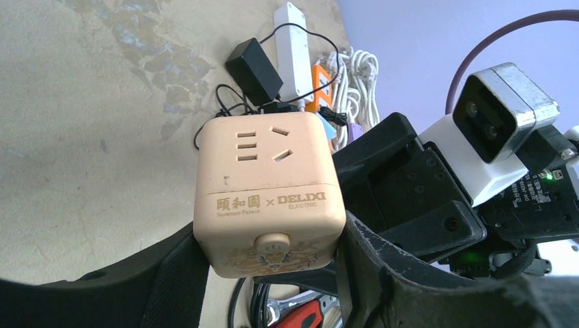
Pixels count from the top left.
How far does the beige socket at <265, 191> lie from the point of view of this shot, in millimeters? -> About 107 mm.
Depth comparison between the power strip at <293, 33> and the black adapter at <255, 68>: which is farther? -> The power strip.
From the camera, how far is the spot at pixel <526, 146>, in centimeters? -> About 15.3 cm.
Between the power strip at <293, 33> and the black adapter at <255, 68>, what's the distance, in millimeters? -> About 136 mm.
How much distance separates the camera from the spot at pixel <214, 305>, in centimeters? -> About 29.6 cm.
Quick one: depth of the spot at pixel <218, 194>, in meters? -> About 0.106 m.
